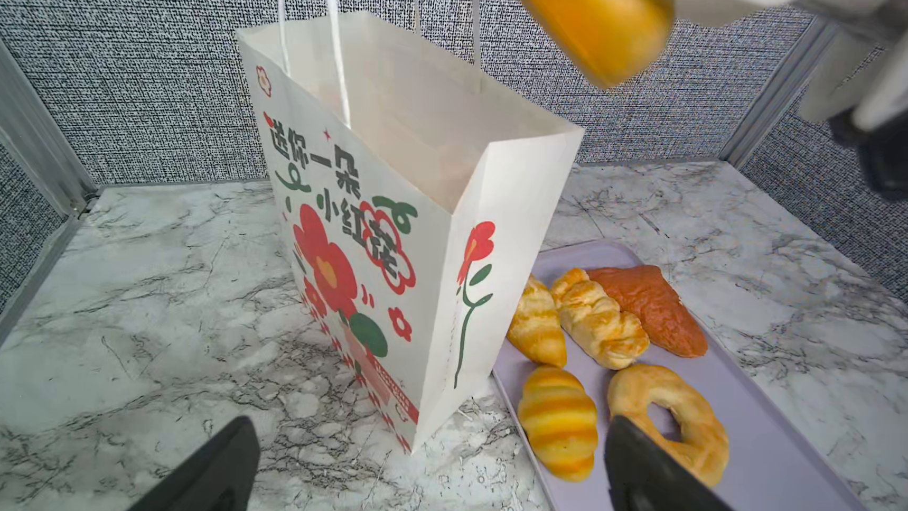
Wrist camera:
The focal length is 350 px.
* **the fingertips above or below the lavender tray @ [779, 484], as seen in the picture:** above
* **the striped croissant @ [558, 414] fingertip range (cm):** 25.4
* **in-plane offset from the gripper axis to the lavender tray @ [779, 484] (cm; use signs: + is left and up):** (-32.4, -24.8)
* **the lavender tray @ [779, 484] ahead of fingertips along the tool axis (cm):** 12.7
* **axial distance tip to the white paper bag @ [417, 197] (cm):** 7.5
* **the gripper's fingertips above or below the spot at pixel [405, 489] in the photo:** above
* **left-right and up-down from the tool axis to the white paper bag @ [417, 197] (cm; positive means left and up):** (0.2, 3.5)
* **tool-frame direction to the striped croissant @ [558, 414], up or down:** down
